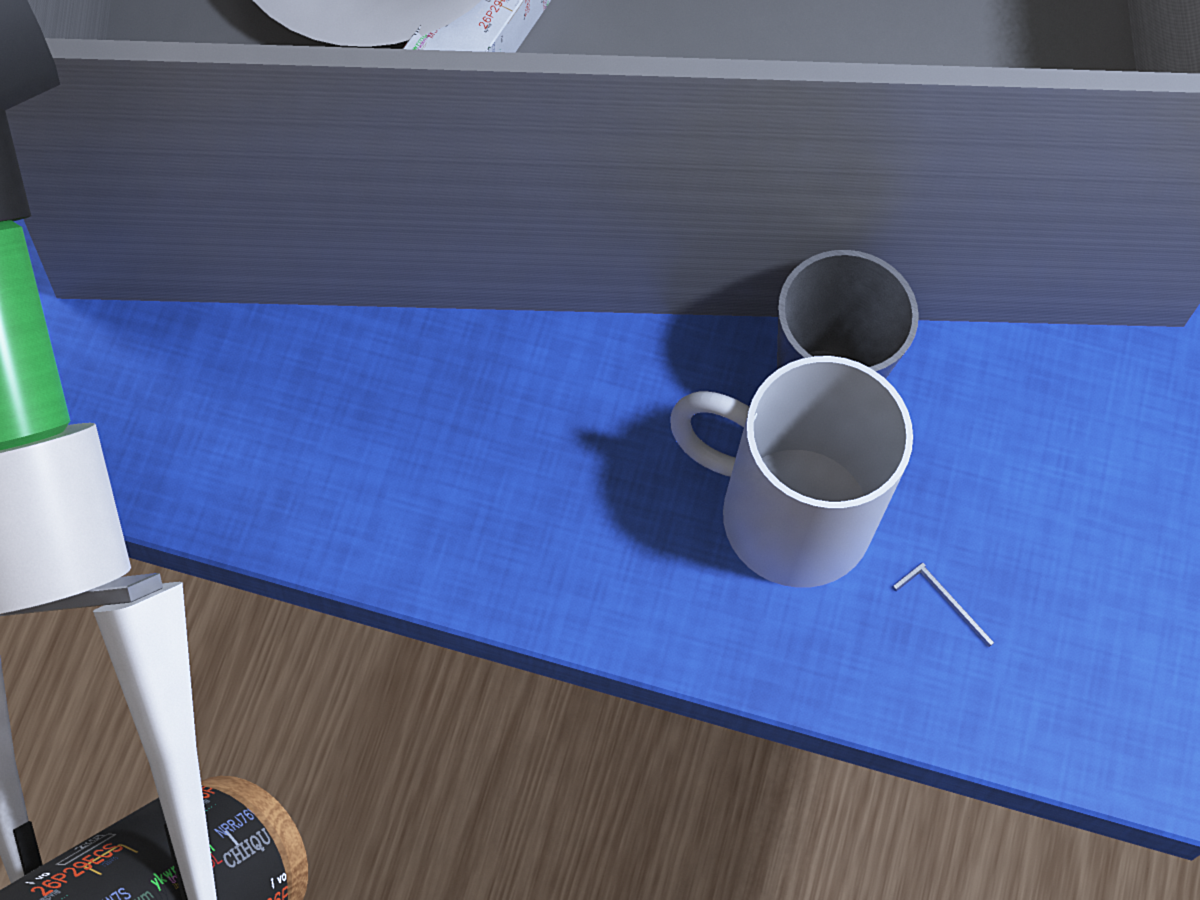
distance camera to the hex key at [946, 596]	1014 mm
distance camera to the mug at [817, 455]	1041 mm
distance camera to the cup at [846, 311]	1032 mm
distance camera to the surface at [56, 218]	985 mm
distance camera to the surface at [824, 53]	1143 mm
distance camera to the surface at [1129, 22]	1162 mm
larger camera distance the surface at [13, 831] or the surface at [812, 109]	the surface at [812, 109]
